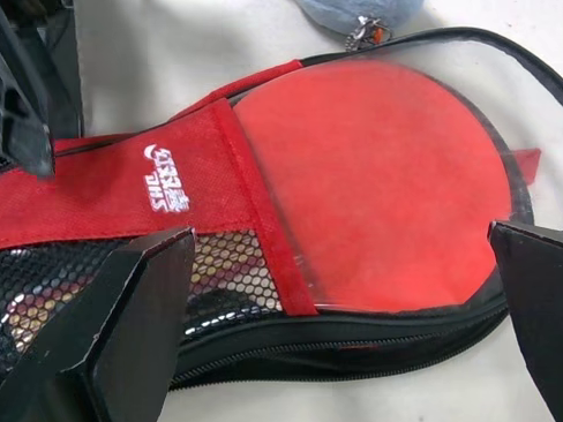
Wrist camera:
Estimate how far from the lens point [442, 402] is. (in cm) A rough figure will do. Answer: 21
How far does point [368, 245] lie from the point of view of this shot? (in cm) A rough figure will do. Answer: 20
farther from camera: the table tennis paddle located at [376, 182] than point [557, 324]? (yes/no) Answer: Yes
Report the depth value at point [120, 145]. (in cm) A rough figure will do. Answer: 20
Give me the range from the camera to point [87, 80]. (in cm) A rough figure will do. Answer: 24
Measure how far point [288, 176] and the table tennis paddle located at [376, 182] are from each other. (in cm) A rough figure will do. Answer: 4
